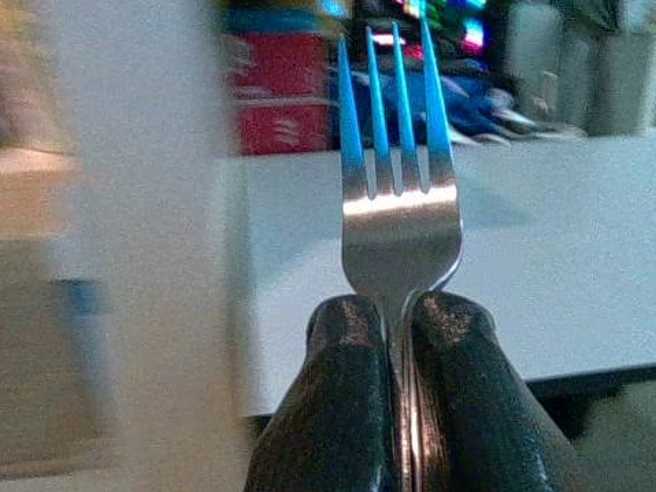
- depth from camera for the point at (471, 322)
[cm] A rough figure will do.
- 8 cm.
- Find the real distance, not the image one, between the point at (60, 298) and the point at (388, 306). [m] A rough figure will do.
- 0.35 m.
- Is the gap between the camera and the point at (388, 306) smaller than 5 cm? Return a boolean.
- False
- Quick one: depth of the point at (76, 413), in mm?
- 437 mm.
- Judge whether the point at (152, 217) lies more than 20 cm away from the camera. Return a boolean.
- True
